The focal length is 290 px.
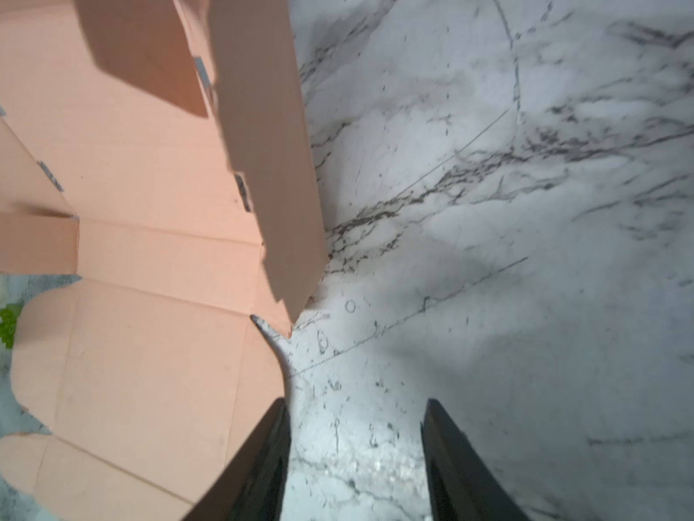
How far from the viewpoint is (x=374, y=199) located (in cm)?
13.6

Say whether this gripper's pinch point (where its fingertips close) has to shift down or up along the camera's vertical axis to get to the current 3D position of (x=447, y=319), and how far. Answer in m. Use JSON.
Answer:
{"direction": "up", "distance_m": 0.026}

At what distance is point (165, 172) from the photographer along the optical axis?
0.151 meters

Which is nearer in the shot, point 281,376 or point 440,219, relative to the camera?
point 440,219

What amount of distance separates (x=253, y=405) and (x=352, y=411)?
0.058 m

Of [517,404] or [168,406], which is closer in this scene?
[517,404]

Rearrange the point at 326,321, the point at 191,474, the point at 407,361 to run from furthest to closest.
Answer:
the point at 191,474
the point at 326,321
the point at 407,361

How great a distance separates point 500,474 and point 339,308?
84mm

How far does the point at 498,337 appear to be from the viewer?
10.6 centimetres

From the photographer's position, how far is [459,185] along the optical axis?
0.383 ft

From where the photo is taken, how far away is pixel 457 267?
0.115 m

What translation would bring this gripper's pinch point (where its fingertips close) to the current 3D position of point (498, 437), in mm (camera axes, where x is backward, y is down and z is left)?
(-7, 11, -51)

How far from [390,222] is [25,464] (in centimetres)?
29.8

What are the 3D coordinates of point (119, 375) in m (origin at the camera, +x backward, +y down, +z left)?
(-0.190, 0.067, 0.142)

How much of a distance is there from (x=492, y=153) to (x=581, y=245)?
0.044 meters

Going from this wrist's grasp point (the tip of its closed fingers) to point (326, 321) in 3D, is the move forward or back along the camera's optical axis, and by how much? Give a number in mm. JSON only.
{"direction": "forward", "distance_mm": 47}

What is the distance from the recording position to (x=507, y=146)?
10.9 cm

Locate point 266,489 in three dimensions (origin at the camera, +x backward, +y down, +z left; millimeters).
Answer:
(-76, 54, 20)

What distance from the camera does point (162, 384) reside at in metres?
0.179

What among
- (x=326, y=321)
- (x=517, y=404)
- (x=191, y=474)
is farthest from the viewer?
(x=191, y=474)

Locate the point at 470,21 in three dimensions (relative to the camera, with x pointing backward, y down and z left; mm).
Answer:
(-120, -96, -53)

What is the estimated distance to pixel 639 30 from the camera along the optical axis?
0.300ft

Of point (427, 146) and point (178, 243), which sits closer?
point (427, 146)

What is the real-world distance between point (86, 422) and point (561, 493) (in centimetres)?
26.0

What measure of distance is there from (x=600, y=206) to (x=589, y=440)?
0.230ft

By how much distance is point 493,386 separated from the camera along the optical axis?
0.345 ft

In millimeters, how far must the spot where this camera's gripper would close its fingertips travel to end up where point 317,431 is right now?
55
